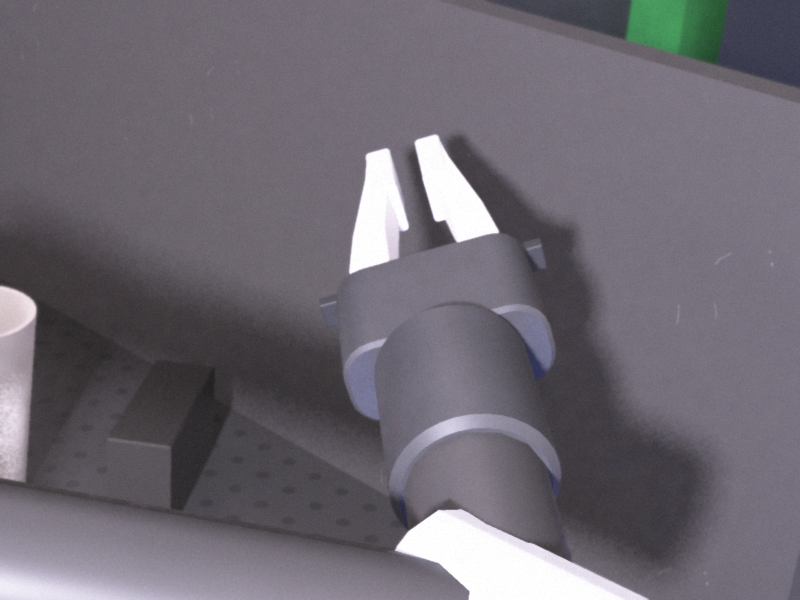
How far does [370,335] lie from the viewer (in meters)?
0.493

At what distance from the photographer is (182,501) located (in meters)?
0.794

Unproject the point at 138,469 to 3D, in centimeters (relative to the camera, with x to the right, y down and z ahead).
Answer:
(-13.9, 9.0, 76.0)

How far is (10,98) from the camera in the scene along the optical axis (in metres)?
0.971

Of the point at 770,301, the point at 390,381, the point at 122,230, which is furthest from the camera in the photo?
the point at 122,230

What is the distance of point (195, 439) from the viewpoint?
80.7 cm

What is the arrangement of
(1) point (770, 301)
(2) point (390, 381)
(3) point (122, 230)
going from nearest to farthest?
(2) point (390, 381) → (1) point (770, 301) → (3) point (122, 230)

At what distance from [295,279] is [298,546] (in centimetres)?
47.5

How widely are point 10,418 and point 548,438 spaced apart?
1.339 feet

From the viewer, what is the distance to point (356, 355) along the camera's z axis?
1.608 ft

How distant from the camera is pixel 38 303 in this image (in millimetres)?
1014

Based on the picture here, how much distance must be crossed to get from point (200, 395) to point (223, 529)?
0.455 meters

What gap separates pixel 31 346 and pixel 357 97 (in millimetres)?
216

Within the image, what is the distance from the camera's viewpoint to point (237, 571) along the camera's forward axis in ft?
1.135

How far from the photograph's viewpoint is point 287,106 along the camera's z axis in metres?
0.789

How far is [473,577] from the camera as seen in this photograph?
14.31 inches

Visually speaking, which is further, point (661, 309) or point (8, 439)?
point (8, 439)

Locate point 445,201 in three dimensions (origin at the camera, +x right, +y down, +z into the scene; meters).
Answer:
(0.018, -0.039, 0.573)

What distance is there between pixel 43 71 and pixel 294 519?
35.1cm

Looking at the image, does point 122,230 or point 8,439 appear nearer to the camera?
point 8,439

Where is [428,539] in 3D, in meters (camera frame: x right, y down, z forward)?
(0.007, 0.063, 0.374)

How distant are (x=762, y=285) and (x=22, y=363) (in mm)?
379
